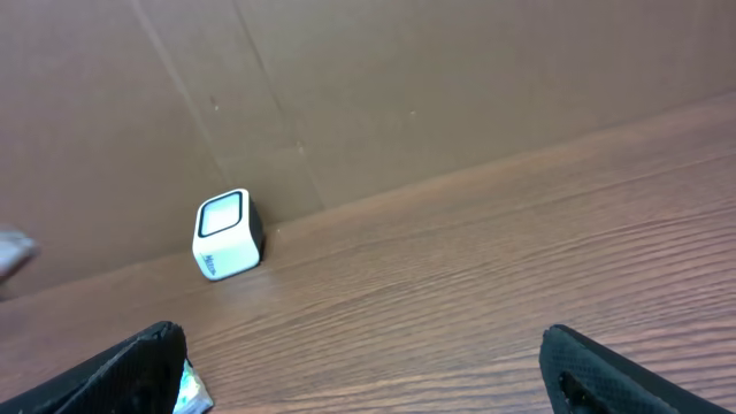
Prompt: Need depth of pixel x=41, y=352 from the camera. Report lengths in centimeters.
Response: Looks like 54.8 cm.

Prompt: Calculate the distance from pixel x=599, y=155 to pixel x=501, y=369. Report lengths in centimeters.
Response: About 35.6 cm.

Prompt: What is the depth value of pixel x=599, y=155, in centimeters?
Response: Depth: 49.3 cm.

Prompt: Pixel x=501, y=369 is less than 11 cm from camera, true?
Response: No.

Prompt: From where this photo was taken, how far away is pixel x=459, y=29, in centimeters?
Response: About 51.6 cm.

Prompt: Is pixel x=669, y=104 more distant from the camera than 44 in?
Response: No.

